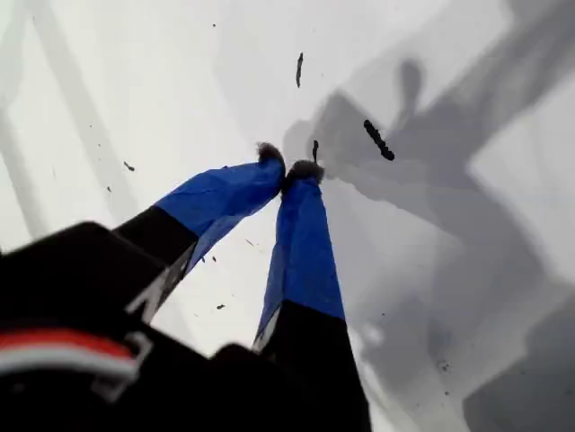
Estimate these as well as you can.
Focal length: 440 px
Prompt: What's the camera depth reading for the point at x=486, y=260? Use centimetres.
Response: Approximately 14.8 centimeters.

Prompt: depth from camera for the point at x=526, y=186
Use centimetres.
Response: Approximately 13.4 centimeters.

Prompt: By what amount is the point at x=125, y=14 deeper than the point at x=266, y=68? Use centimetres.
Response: Approximately 5.4 centimeters.

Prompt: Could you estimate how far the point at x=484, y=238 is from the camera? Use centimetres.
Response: Approximately 14.7 centimeters.

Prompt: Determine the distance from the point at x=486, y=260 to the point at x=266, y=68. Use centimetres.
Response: Approximately 11.4 centimeters.

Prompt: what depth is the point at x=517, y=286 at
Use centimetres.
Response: Approximately 14.4 centimeters.

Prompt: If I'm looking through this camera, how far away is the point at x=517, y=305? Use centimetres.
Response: Approximately 14.6 centimeters.

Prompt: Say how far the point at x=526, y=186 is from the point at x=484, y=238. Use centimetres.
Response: Approximately 2.2 centimeters.

